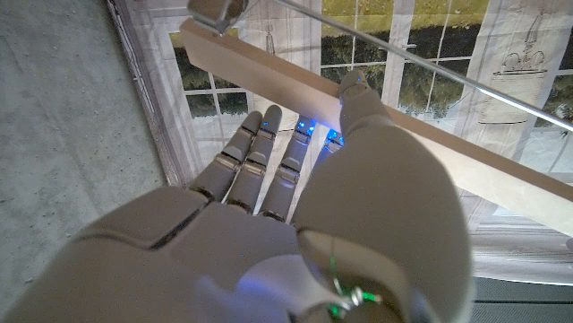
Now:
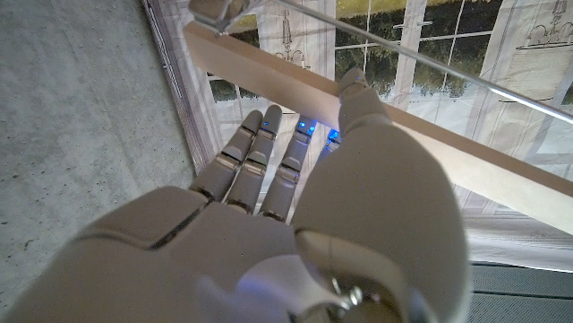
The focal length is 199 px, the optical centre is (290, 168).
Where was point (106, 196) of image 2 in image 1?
[55, 230]
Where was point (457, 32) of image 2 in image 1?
[440, 56]
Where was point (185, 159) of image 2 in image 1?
[159, 178]
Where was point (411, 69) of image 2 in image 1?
[396, 89]
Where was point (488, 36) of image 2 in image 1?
[468, 61]
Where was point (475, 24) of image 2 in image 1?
[456, 49]
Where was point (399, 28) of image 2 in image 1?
[385, 49]
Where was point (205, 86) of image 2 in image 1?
[181, 101]
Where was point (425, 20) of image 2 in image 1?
[409, 42]
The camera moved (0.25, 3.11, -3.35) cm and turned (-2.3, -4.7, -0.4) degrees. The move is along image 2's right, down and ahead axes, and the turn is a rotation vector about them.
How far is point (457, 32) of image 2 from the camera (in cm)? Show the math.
Match in image 1: (440, 56)
Lens distortion: small, but non-square pixels can throw off triangulation
Estimated depth ≈ 45.0 cm
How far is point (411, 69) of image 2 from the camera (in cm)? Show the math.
Match in image 1: (396, 89)
Lens distortion: small, but non-square pixels can throw off triangulation
Estimated depth ≈ 49.3 cm
